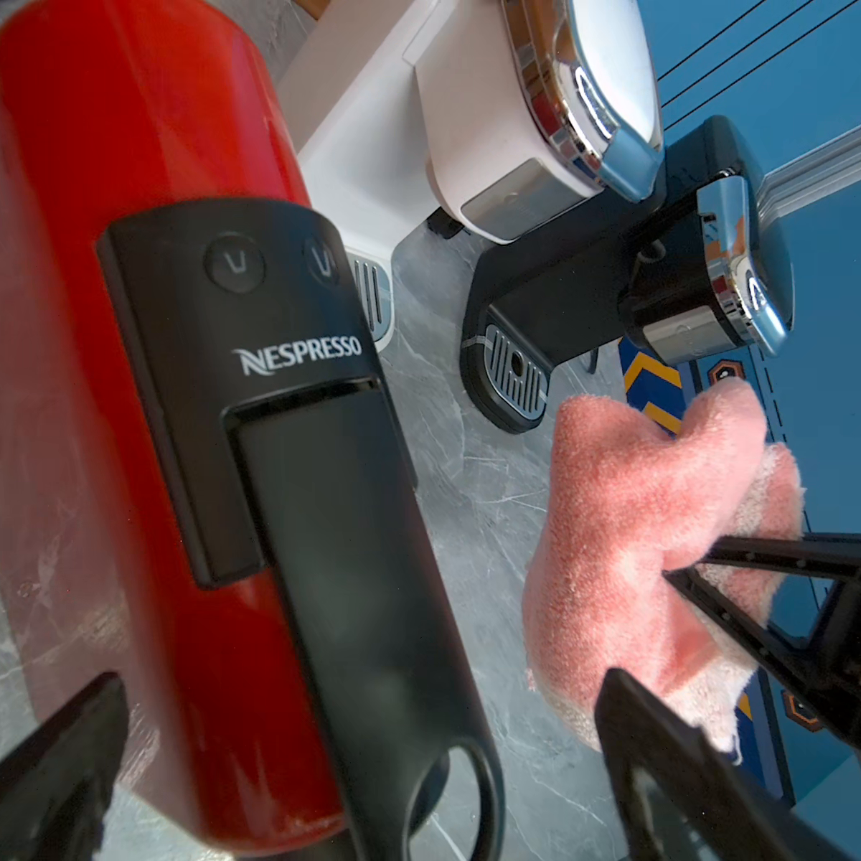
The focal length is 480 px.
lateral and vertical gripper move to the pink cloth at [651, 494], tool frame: 11.2 centimetres right and 2.1 centimetres down
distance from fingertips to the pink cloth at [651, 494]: 14.9 centimetres
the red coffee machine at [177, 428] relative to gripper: 3.7 centimetres left, 4.4 centimetres up and 2.2 centimetres forward
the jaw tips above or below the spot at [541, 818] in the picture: above
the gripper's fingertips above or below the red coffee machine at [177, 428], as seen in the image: below
